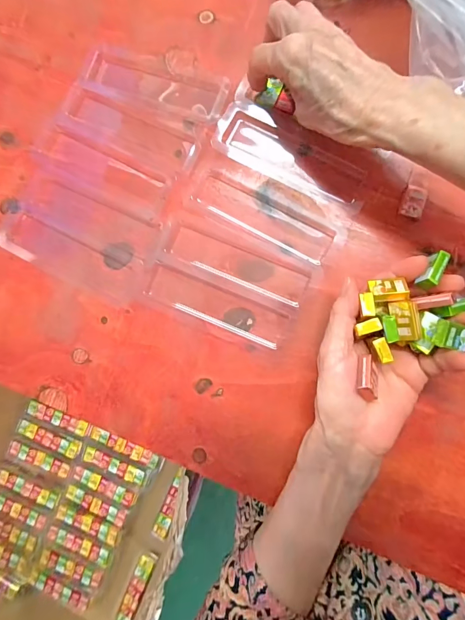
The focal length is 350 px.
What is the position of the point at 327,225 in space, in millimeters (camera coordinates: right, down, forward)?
(79, -70, 280)

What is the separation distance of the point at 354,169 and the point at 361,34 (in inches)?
4.73

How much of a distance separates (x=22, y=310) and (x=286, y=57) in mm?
303

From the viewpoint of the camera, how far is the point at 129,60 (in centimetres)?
31.2

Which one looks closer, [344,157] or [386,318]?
[386,318]

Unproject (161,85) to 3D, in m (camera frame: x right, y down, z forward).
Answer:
(-0.065, -0.206, 0.308)

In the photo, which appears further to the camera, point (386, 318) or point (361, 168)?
point (361, 168)

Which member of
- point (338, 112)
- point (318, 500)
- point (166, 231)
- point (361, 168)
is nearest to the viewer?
point (338, 112)

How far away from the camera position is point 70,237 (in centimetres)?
32.5

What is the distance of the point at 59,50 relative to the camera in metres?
0.33

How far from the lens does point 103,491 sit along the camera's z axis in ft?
2.20

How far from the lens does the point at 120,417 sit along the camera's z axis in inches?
12.29

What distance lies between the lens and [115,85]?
1.031ft

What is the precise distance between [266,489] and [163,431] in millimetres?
95

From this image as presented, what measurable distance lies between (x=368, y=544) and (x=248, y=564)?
0.09 m

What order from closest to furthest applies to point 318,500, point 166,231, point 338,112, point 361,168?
point 338,112
point 318,500
point 361,168
point 166,231

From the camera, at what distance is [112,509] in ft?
2.19

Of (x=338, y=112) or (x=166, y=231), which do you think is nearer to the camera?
(x=338, y=112)

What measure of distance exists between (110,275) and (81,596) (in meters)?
0.65

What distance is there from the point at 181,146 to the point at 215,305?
146mm

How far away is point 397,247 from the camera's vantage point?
0.28 metres

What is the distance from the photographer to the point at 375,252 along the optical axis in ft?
0.91

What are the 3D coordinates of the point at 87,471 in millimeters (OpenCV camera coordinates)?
(-263, 290, 677)
